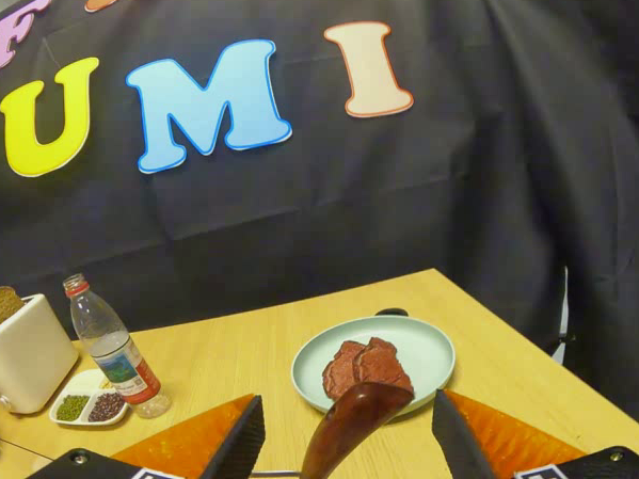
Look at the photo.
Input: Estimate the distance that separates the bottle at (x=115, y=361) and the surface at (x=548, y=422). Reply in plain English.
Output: They're about 46.0 cm apart.
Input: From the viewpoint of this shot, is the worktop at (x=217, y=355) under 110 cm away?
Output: yes
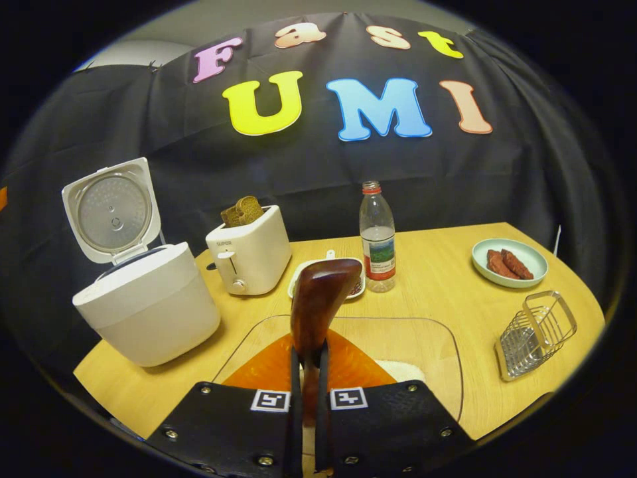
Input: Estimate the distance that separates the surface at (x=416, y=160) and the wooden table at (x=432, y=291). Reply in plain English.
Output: They're about 52.0 cm apart.
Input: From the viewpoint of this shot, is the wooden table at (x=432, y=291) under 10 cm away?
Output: no
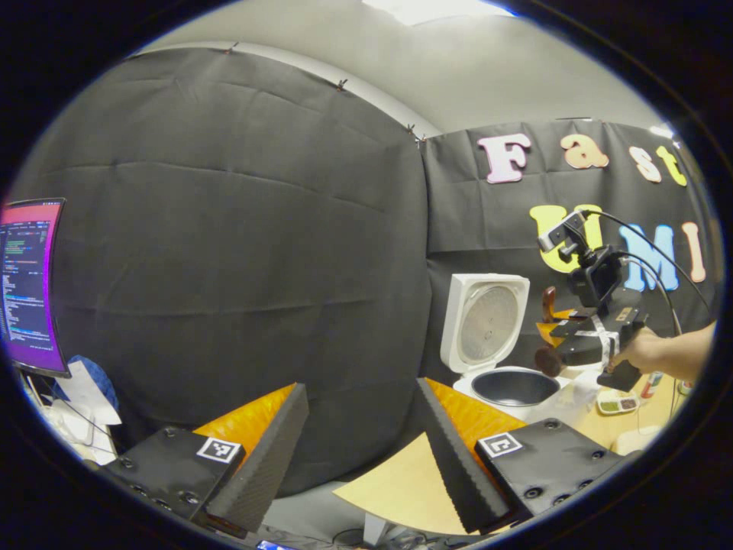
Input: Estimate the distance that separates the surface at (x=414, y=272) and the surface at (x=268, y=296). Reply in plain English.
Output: They're about 72.1 cm apart.
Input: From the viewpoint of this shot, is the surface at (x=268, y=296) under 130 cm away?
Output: yes
